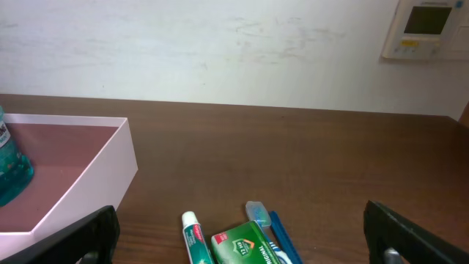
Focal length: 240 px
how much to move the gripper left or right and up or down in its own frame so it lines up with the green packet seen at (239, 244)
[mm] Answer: Right: 7 millimetres, down: 134 millimetres.
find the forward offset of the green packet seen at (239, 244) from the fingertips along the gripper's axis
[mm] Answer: 100 millimetres.
